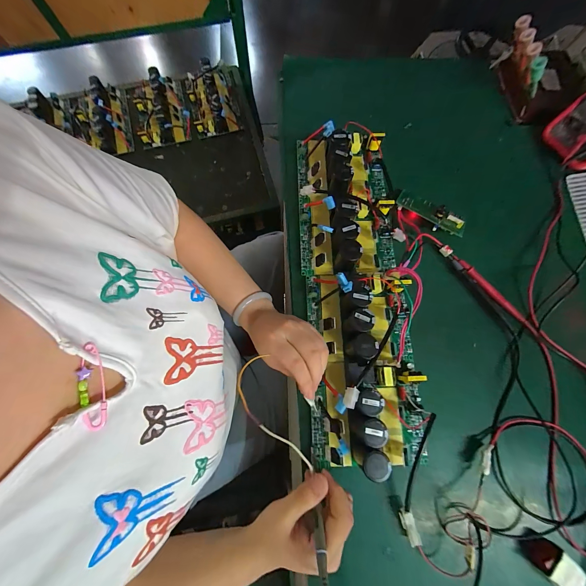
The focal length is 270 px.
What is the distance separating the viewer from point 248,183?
2.464 feet

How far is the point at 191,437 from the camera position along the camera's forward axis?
244 millimetres

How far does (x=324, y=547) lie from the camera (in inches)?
9.26

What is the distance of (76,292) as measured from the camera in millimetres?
186

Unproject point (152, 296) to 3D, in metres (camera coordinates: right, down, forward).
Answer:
(-0.123, 0.003, 0.236)

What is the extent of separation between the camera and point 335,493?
26.0 centimetres

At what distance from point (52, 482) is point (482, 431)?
422mm

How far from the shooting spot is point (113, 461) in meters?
0.196

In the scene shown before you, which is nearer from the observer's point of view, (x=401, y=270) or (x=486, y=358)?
(x=401, y=270)

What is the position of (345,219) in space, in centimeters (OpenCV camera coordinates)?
(7.0, -9.8, 35.9)

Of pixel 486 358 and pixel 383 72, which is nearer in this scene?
pixel 486 358

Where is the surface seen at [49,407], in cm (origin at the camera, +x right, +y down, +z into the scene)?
(-15.2, 7.1, 16.7)

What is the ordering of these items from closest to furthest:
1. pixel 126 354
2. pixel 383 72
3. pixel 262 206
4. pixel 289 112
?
pixel 126 354, pixel 383 72, pixel 289 112, pixel 262 206

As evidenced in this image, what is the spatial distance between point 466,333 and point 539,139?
36.9cm

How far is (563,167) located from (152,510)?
697 millimetres

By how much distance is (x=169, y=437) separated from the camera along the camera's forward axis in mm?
231

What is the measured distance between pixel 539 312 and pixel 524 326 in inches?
1.46

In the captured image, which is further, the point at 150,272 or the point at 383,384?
the point at 383,384

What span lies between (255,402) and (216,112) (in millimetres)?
778

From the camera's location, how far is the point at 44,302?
0.170m

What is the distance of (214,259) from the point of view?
0.373 meters

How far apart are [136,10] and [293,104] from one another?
0.515m

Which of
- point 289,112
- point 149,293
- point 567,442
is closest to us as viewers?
point 149,293
